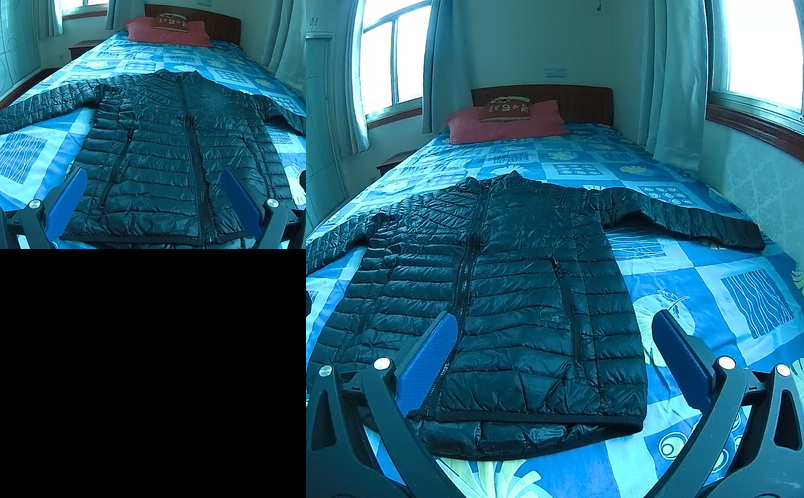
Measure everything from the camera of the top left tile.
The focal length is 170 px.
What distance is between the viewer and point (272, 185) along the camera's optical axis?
0.29 meters

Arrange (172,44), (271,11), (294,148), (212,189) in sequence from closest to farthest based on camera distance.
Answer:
(212,189) → (294,148) → (271,11) → (172,44)

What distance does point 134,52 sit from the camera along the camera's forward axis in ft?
3.50

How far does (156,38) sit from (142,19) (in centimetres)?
35.8

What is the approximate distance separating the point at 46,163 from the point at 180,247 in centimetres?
31.4

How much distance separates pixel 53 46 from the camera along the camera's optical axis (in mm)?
1873

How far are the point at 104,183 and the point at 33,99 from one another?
433mm

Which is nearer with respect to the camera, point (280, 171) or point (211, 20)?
point (280, 171)

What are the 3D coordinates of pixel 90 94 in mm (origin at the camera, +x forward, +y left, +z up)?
(493, 199, 94)

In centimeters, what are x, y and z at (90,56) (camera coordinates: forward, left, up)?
(99.2, 41.6, 45.2)

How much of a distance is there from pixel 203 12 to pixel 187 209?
6.597 feet

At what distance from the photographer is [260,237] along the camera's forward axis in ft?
0.15

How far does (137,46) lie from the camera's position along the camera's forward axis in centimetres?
124.3

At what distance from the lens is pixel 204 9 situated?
155.6 centimetres

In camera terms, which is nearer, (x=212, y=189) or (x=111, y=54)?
(x=212, y=189)

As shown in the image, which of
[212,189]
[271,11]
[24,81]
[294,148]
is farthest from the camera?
[24,81]

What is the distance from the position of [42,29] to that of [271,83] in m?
2.66

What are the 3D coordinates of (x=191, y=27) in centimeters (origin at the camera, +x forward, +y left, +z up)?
(146.7, -39.4, 98.8)

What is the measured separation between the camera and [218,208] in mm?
240

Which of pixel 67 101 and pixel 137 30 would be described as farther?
pixel 137 30

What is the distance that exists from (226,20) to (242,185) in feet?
6.92

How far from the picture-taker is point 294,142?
42.6cm

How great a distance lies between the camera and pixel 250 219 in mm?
64
